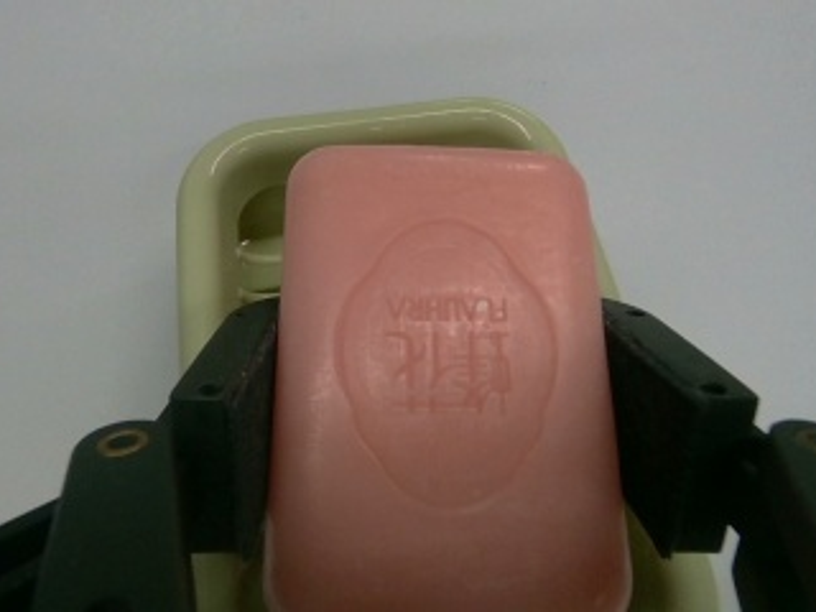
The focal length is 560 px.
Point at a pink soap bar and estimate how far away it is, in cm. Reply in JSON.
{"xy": [447, 498], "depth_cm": 7.4}
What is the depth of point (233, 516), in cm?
7.1
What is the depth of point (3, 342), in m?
0.14
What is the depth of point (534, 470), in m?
0.08
